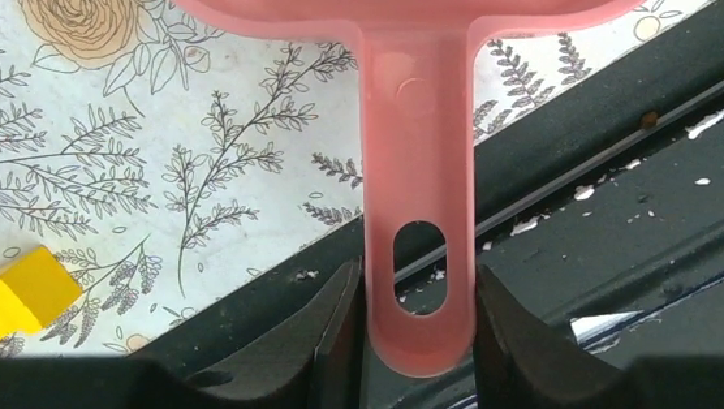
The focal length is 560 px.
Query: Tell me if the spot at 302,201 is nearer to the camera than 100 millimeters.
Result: no
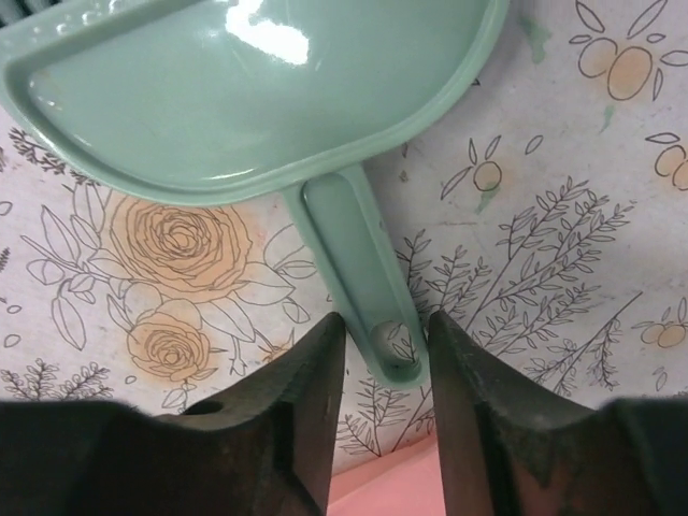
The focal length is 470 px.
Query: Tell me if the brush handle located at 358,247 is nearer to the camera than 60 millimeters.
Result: no
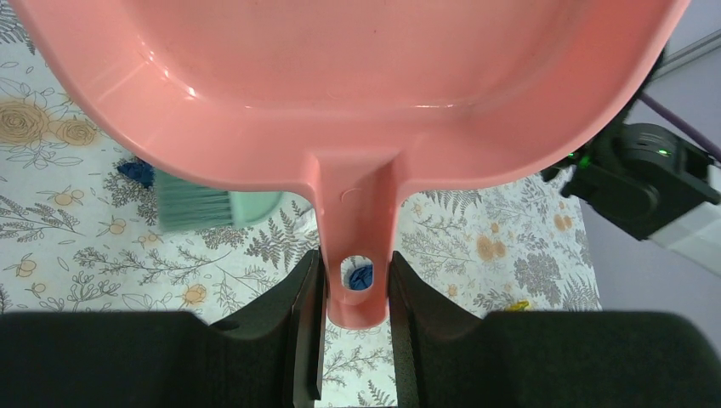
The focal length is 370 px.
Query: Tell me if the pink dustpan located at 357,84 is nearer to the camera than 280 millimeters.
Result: yes
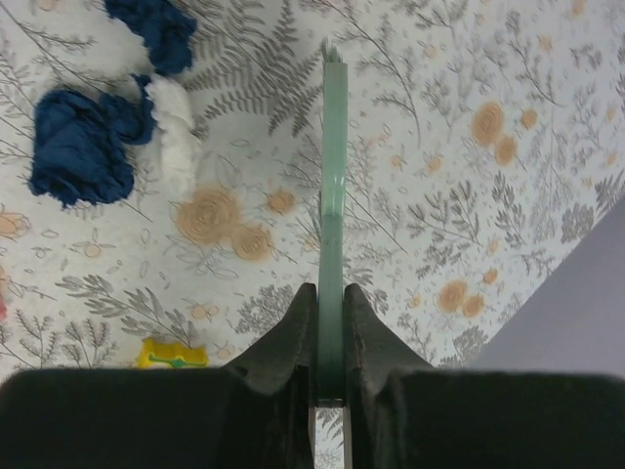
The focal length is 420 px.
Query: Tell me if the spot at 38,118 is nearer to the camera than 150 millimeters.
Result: no
